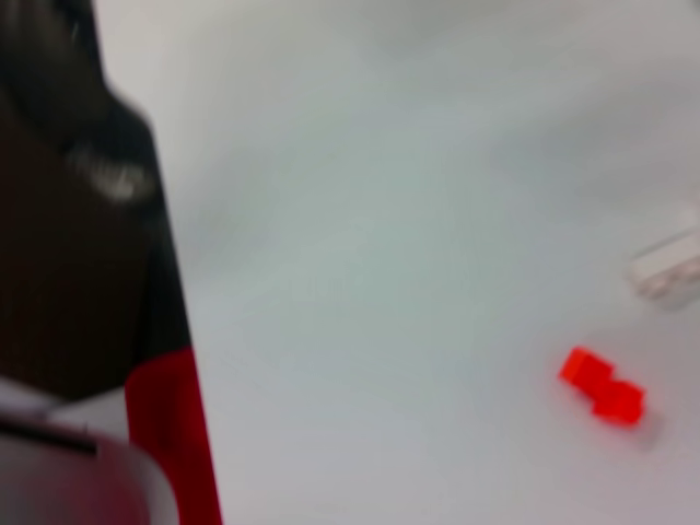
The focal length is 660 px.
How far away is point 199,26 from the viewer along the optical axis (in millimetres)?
431

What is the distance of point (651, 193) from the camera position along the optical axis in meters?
0.316

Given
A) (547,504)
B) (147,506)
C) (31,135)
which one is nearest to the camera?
(547,504)

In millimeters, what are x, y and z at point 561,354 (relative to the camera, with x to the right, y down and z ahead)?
(91, 40, 294)

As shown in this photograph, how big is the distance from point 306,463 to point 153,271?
99.0 centimetres

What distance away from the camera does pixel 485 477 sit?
28.1 cm

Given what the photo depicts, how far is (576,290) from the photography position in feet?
0.999

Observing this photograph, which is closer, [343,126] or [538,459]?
[538,459]

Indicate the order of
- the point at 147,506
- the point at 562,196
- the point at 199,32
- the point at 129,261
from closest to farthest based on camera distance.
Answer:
the point at 562,196 → the point at 199,32 → the point at 147,506 → the point at 129,261

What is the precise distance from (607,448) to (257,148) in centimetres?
23.8

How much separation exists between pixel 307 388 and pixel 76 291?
0.784m

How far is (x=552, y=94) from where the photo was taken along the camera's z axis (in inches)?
13.78

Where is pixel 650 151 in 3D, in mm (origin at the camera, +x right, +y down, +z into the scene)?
(143, -55, 325)

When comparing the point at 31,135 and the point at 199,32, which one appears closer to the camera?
the point at 199,32

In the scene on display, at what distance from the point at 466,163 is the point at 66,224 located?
819mm

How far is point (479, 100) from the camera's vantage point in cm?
35.9

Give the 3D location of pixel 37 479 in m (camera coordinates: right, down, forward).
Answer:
(-0.281, 0.190, 0.590)

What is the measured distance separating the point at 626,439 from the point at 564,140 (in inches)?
5.84

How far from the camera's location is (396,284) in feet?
1.066

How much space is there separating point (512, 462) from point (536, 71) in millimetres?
205

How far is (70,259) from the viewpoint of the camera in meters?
0.995

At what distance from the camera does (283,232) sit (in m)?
0.352
